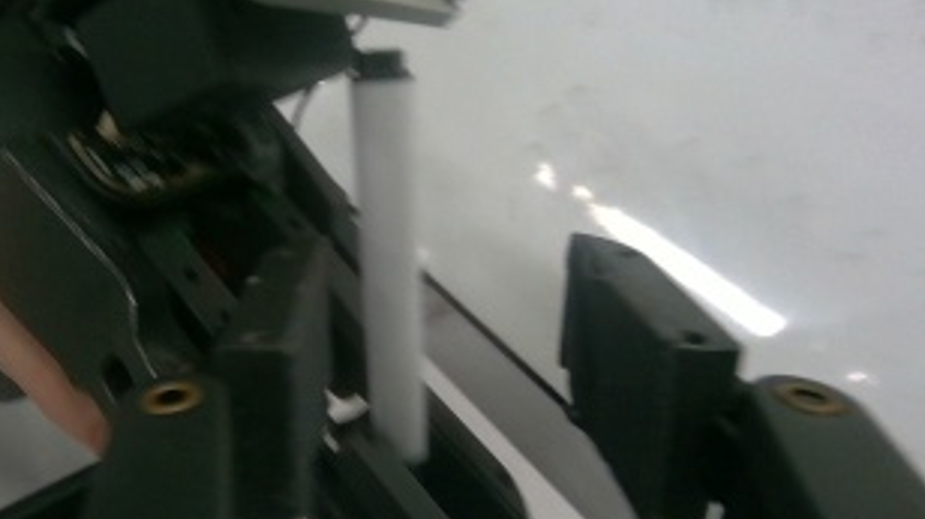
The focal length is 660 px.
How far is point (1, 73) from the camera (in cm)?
11.0
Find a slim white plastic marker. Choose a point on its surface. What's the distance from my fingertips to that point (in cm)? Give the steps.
Where the fingertips would meet: pixel (440, 289), depth ~ 11.2 cm
Slim white plastic marker: pixel (382, 79), depth ~ 10.8 cm
Forward = object depth - fingertip depth = 10.8 - 11.2 = -0.4 cm
Right of the fingertips ~ -1.0 cm
Down from the fingertips ~ -3.5 cm
Distance = sqrt(forward**2 + right**2 + down**2) = sqrt((-0.4)**2 + (-1.0)**2 + (-3.5)**2) = 3.7 cm
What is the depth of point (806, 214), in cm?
19.4
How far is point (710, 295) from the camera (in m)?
0.201
